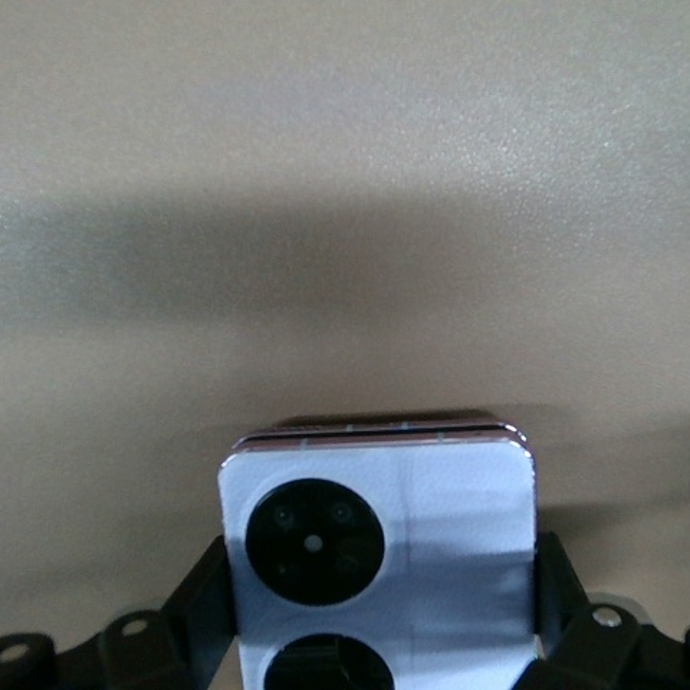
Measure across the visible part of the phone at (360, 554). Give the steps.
Actual size ~ 7.2 cm
Edge pixels: (230, 560), (533, 548)
Apparent size = sqrt((533 - 230)**2 + (560 - 548)**2) = 303 px
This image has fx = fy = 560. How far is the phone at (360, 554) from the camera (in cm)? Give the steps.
Depth = focal length * actual size / apparent size = 560 * 7.2 / 303 = 13.3 cm
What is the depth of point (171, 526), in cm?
15.2
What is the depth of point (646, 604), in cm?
16.4
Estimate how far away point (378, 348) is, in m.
0.143
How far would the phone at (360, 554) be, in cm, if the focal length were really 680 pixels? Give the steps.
Depth = focal length * actual size / apparent size = 680 * 7.2 / 303 = 16.2 cm
